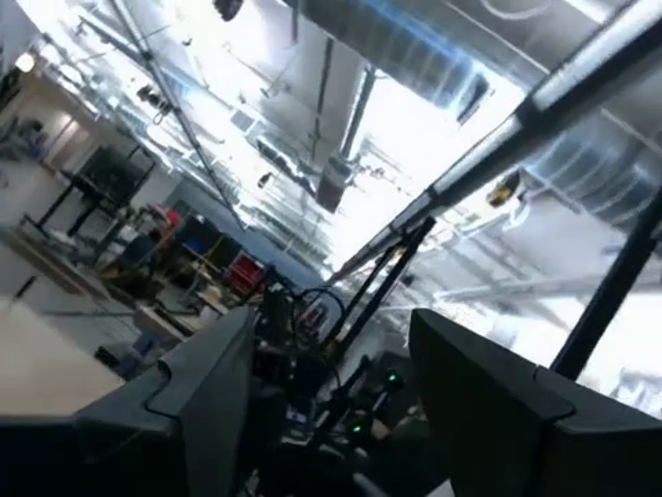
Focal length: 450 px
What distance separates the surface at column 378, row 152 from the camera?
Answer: It's roughly 333.6 centimeters from the lens.
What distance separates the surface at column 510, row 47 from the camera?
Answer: It's roughly 181.4 centimeters from the lens.
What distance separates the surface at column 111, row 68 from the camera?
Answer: It's roughly 424.7 centimeters from the lens.
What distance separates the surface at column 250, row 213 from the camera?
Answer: It's roughly 484.4 centimeters from the lens.
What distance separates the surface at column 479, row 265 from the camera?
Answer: It's roughly 372.9 centimeters from the lens.
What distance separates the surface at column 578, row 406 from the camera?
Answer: It's roughly 6.3 centimeters from the lens.
